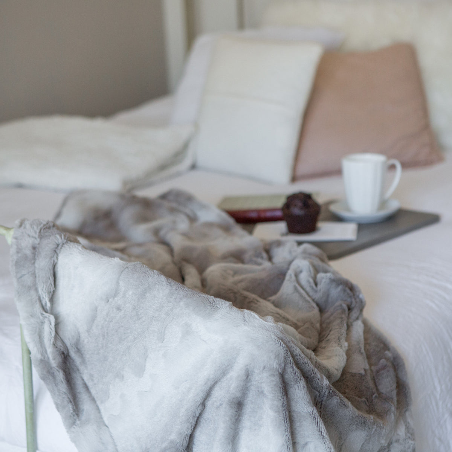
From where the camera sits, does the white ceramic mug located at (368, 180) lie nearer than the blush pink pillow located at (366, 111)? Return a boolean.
True
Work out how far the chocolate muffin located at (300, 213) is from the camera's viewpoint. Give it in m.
It's about 1.639m away.
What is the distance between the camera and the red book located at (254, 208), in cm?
The red book located at (254, 208) sits about 179.6cm away.
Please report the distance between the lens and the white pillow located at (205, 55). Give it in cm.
About 248.1cm.
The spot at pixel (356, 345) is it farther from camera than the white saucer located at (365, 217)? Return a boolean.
False
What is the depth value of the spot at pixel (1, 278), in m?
I'd estimate 1.506m.
